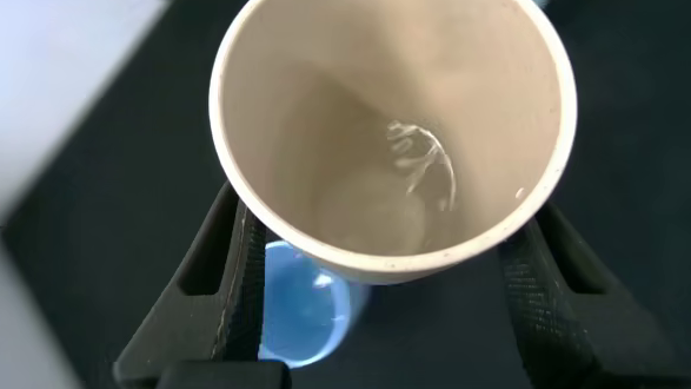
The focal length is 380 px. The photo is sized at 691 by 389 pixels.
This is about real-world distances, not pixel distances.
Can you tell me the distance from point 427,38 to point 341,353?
281 mm

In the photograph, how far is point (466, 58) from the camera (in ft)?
0.371

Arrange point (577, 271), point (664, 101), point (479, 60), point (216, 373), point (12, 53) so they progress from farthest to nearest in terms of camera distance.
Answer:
1. point (12, 53)
2. point (664, 101)
3. point (479, 60)
4. point (577, 271)
5. point (216, 373)

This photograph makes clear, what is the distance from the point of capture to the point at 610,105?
267 millimetres

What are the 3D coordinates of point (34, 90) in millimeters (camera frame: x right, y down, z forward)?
(-327, -110, 393)

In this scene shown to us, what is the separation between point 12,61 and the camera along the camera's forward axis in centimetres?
35.9

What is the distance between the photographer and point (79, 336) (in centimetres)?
42.8

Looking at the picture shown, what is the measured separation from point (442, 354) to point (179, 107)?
1.106 feet

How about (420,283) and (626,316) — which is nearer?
(626,316)

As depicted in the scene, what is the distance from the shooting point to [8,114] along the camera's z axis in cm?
39.7

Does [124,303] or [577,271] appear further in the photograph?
[124,303]

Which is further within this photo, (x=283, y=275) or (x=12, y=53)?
(x=12, y=53)

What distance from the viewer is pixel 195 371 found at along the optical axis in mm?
67

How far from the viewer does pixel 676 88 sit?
255mm

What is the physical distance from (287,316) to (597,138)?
0.844 ft

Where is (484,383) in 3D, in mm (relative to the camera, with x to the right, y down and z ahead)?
(106, 144, 289)

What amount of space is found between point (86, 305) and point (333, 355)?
0.986 ft

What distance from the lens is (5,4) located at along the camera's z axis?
320 mm

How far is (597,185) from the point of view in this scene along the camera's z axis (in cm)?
26.7

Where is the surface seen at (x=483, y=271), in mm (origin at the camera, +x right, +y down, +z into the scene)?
(105, 59, 292)

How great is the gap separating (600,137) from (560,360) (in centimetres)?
24.2

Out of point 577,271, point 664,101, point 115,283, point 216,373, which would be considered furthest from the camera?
point 115,283
